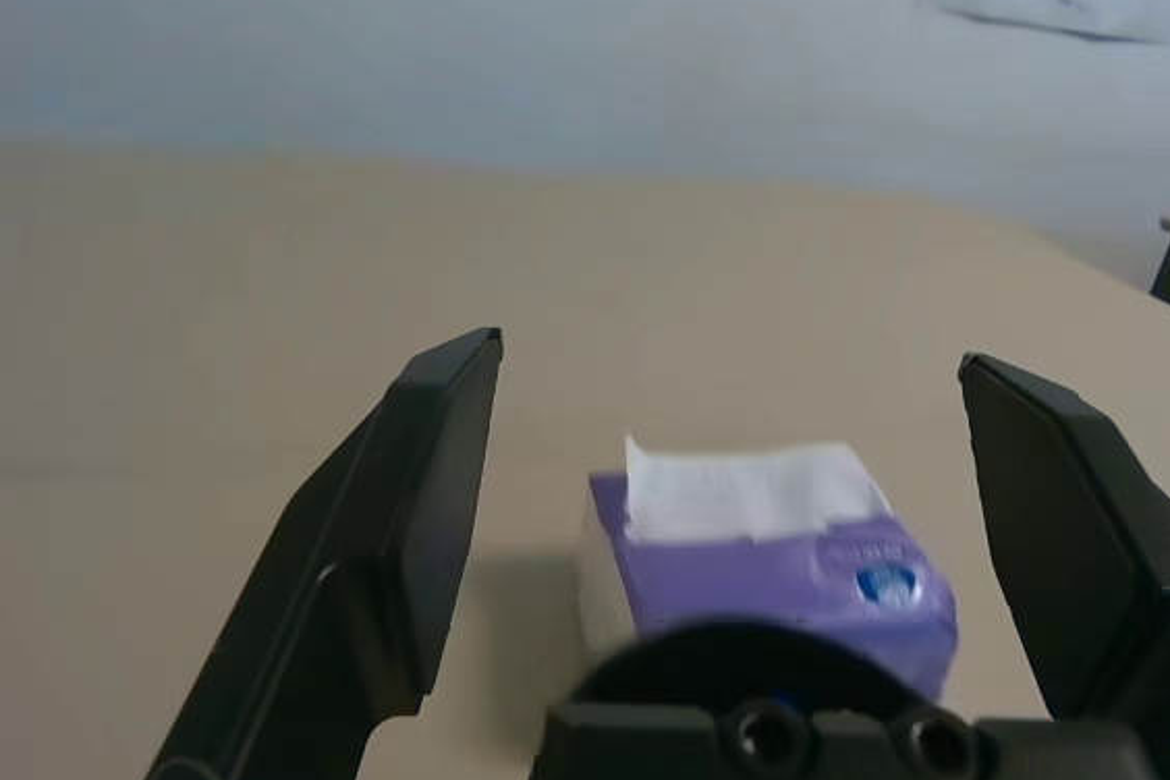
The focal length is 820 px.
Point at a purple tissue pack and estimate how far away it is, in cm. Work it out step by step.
Position in the image: (855, 583)
Opposite edges: (582, 558), (955, 613)
Apparent size = sqrt((955 - 582)**2 + (613 - 558)**2) = 377 px
Actual size ~ 13.4 cm
Distance = focal length * actual size / apparent size = 820 * 13.4 / 377 = 29.1 cm
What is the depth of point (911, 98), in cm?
108.7
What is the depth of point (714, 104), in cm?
102.5
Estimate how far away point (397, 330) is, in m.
0.527
